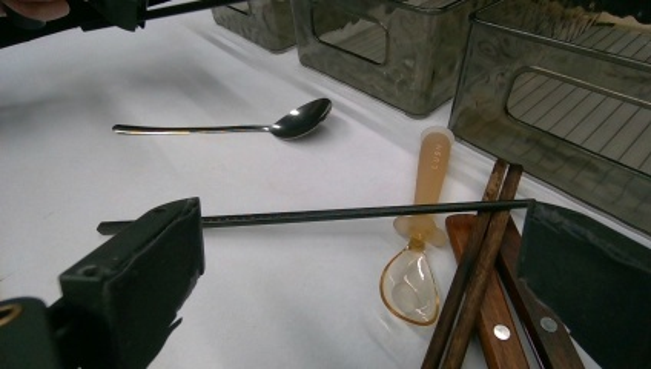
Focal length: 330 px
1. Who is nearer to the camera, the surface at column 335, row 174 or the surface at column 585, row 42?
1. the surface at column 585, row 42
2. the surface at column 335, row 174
2
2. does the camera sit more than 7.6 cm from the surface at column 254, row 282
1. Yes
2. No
1
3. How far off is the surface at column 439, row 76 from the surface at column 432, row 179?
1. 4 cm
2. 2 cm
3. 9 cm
3
